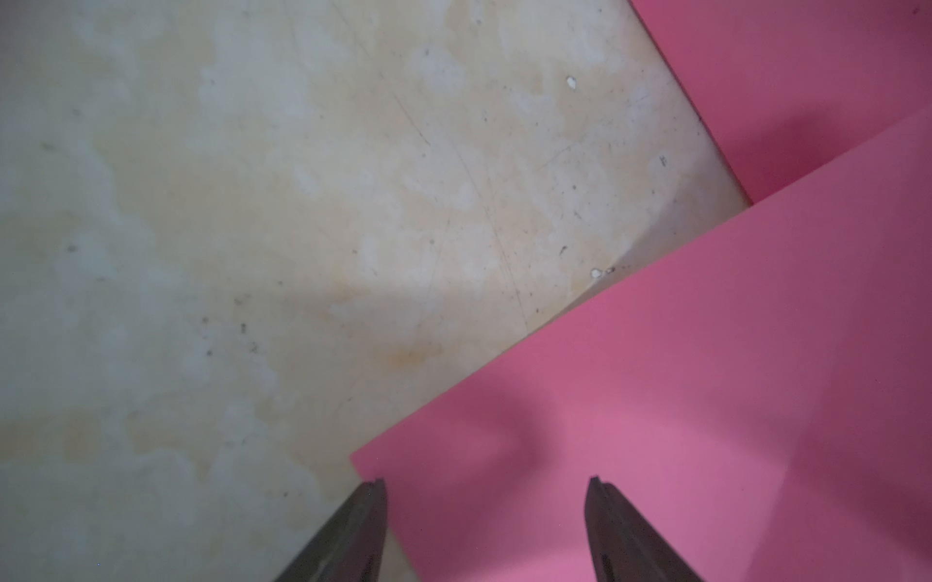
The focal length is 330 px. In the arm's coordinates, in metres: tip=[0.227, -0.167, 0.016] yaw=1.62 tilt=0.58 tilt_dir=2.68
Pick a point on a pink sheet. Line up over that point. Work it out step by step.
Pink sheet: at (733, 386)
Going straight down, the gripper lands at: (469, 480)
Error right in the image ≈ 0.101 m
Error up in the image ≈ 0.021 m
Image right, in the arm's axes = (cos(yaw), sin(yaw)) = (cos(1.62), sin(1.62)) = (-0.049, 0.999)
Image up, in the arm's axes = (-sin(yaw), cos(yaw)) = (-0.999, -0.049)
Move = error right × image right + error up × image up = 0.101 × (-0.049, 0.999) + 0.021 × (-0.999, -0.049) = (-0.026, 0.100) m
Goal = tip + move = (0.227, -0.167) + (-0.026, 0.100) = (0.201, -0.067) m
Distance to move = √((-0.026)² + 0.100²) = 0.103 m
Lined up before the move (within 0.02 m)? 0.103 ≥ 0.02, so no
